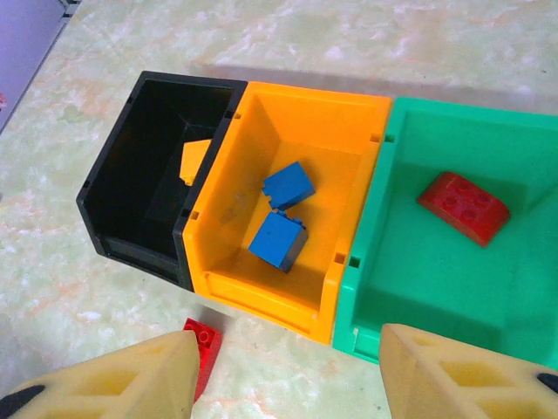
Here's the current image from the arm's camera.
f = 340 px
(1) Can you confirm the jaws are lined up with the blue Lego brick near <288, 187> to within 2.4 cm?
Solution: No.
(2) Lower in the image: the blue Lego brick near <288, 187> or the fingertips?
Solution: The fingertips.
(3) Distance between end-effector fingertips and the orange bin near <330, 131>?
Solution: Approx. 23.4 cm.
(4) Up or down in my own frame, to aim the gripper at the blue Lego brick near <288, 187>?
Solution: Down.
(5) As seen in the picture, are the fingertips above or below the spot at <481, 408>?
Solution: Above.
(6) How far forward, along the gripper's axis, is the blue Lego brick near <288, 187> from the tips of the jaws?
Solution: Approx. 22.1 cm.
